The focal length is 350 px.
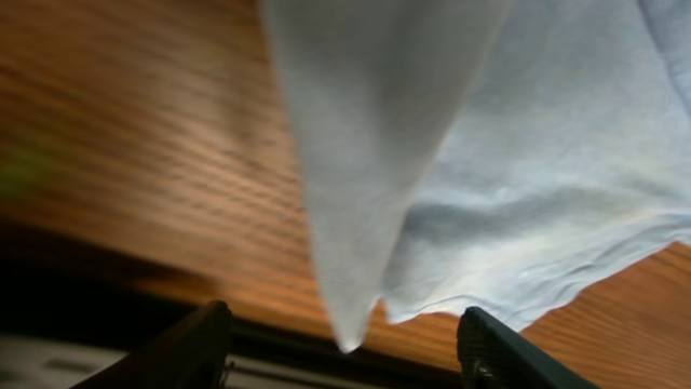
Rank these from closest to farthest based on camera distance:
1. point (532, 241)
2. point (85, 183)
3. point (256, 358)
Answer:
point (85, 183), point (532, 241), point (256, 358)

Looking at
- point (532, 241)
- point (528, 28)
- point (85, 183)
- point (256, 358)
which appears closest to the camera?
point (528, 28)

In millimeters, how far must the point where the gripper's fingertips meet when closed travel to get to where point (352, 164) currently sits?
46

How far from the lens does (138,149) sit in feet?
0.345

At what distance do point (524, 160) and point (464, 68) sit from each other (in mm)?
42

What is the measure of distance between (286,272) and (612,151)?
0.127 meters

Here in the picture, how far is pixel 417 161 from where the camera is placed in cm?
11.0

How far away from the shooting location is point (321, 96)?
0.319 feet

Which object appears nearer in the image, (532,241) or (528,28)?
(528,28)

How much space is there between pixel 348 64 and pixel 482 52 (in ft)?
0.114

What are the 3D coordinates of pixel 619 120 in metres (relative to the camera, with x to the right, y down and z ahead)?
(0.085, -0.024, 0.109)

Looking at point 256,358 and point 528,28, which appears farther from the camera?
point 256,358

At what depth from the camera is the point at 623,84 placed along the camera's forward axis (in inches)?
3.98

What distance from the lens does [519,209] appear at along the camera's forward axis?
0.129m

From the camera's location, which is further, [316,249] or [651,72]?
[316,249]

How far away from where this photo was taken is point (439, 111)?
100 mm

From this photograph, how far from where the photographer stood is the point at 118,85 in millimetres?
93

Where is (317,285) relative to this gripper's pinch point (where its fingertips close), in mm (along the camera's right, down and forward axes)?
(-12, 5, 57)

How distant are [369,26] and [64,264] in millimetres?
140

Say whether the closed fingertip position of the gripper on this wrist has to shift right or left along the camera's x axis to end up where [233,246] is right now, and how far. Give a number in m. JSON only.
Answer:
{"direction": "left", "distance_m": 0.042}

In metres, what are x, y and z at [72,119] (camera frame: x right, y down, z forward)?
(-0.077, -0.021, 0.098)

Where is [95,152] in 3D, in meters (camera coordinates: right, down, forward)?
(-0.076, -0.013, 0.105)

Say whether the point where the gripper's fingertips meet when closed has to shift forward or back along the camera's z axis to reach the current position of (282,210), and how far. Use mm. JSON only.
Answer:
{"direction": "forward", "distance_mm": 29}

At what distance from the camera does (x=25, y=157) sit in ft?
0.341

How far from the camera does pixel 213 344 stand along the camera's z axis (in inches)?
3.32

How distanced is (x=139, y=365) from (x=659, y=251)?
0.656 feet
